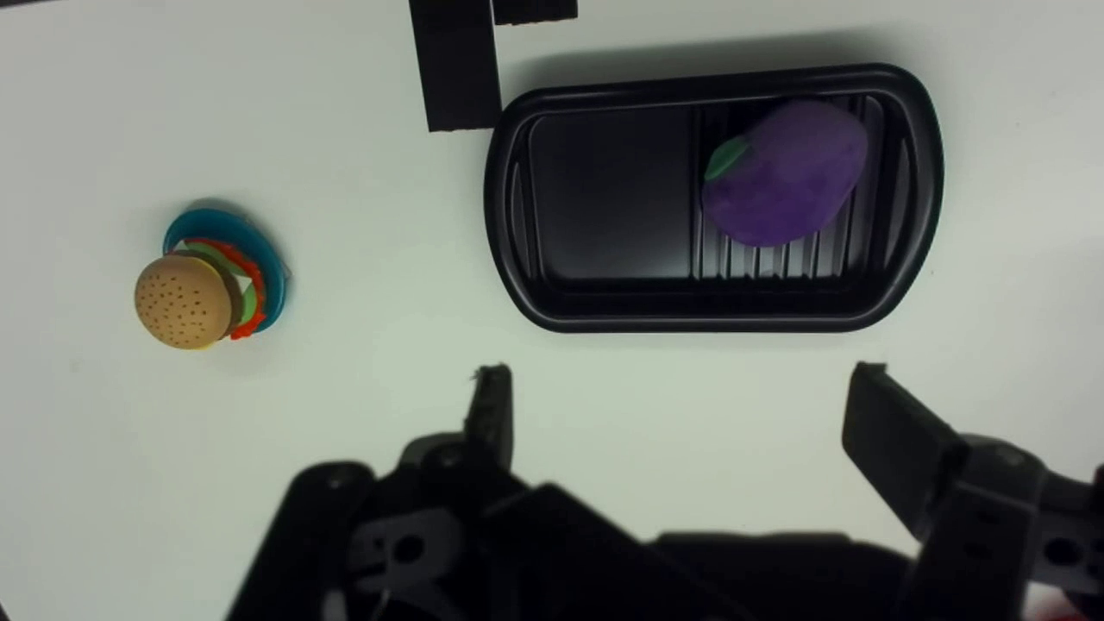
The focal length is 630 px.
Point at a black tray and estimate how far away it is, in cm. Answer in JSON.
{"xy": [603, 324], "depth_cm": 41.8}
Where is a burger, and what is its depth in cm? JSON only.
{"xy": [192, 298], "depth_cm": 42.6}
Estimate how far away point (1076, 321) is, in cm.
39.8
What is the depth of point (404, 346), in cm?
48.7
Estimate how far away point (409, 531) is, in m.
0.113
